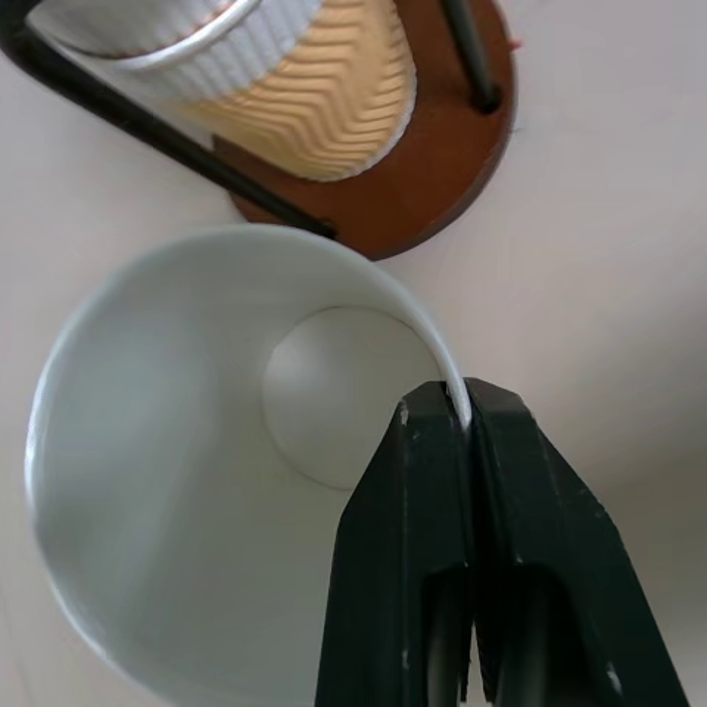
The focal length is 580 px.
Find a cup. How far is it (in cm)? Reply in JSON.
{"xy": [217, 396], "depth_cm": 13.4}
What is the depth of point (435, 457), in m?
0.070
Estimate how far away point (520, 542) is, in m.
0.060
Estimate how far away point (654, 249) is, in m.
0.168
